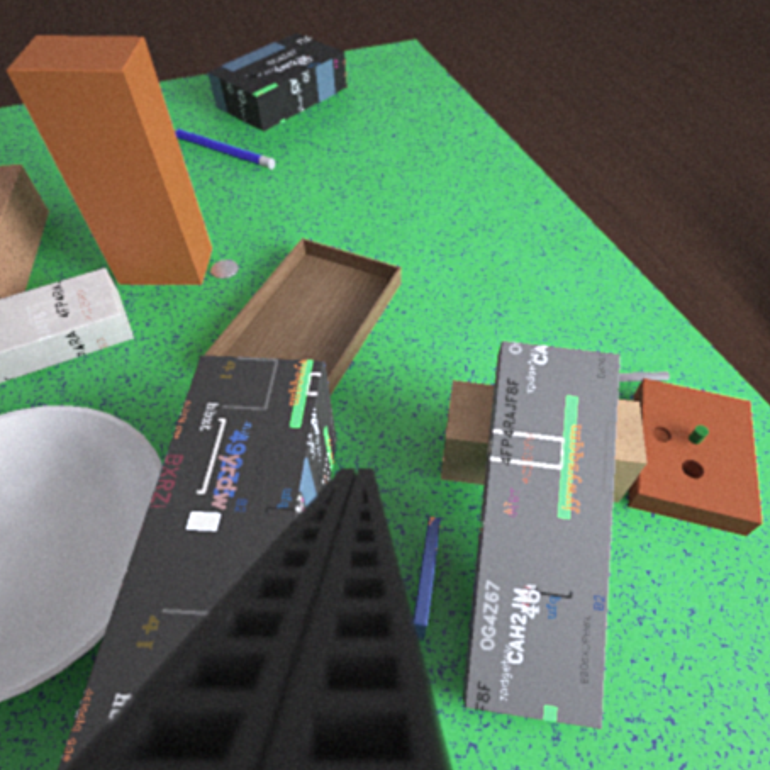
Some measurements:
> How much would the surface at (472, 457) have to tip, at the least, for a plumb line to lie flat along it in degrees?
0
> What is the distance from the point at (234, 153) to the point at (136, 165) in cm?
19.7
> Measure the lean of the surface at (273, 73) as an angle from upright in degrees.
90
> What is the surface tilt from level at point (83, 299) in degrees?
0
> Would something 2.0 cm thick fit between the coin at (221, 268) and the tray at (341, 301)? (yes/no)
Yes
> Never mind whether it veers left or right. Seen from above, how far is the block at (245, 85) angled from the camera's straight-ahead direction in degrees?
42
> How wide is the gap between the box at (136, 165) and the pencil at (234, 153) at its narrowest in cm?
11.6
